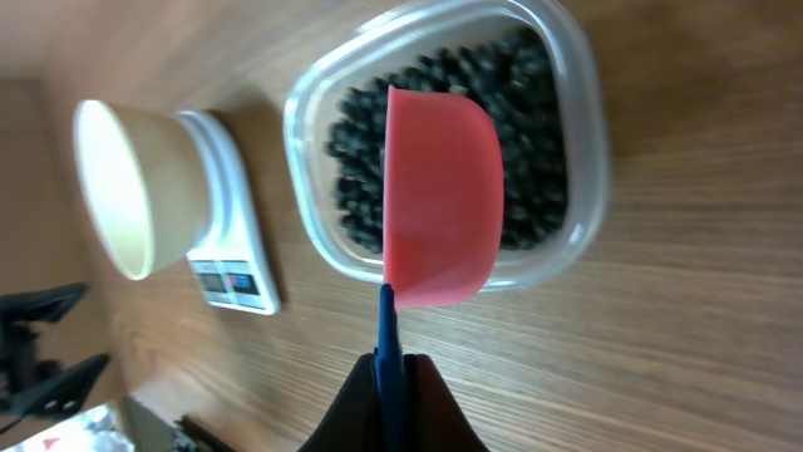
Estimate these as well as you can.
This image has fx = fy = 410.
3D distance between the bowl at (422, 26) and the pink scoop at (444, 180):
0.091 metres
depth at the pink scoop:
0.111 metres
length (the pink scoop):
0.062 metres
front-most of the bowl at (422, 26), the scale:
the bowl
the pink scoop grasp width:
0.034 metres
